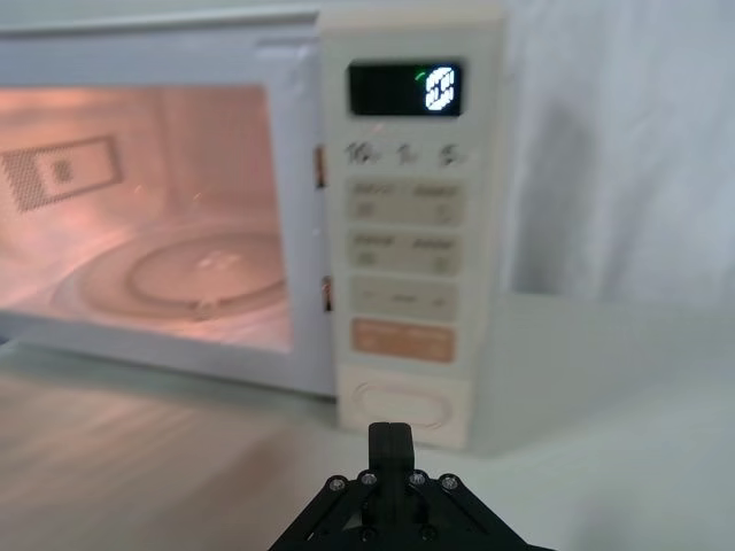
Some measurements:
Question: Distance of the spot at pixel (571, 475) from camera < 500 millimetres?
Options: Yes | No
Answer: Yes

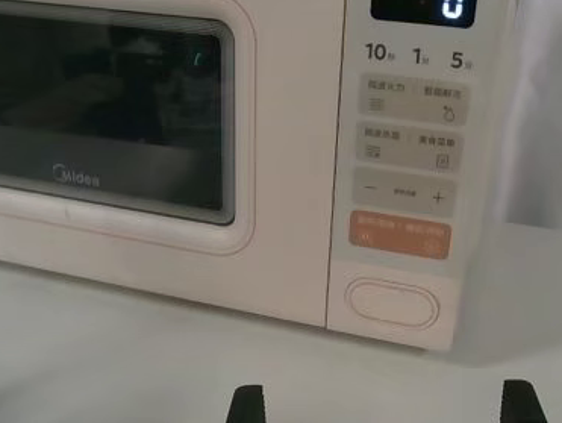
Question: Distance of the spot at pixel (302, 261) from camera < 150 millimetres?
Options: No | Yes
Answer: No

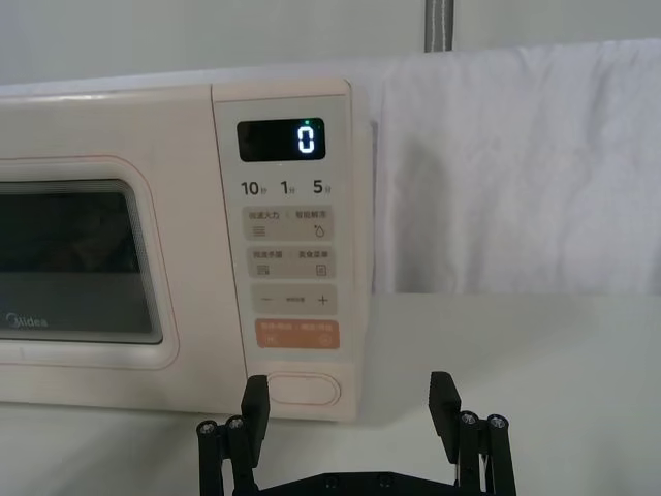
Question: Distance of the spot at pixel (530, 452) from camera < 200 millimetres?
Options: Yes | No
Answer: No

